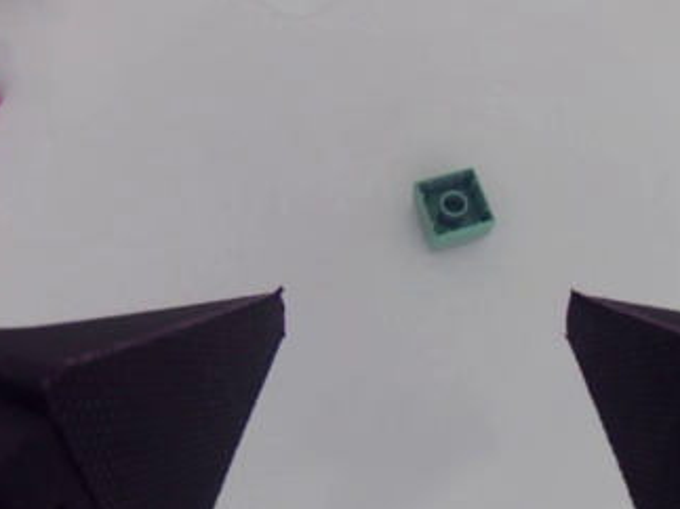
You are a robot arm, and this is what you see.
Camera distance of pixel <57, 11>, in centimeters? A rough figure will do. Answer in a sentence.

The depth is 35 cm.

Tell me if pixel <582, 242> is beyond 11 cm from the camera.

Yes.

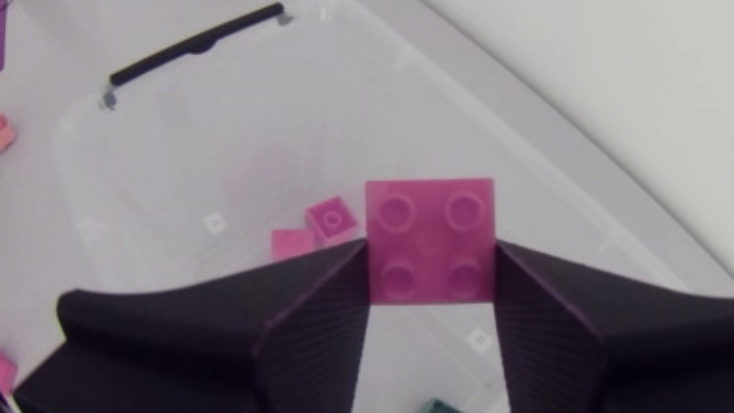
Camera distance of pixel <123, 119>, in centimeters? A rough figure will do. Answer in a sentence.

The depth is 20 cm.

Tell me if pixel <151, 23> is beyond 90 cm from the camera.

No.

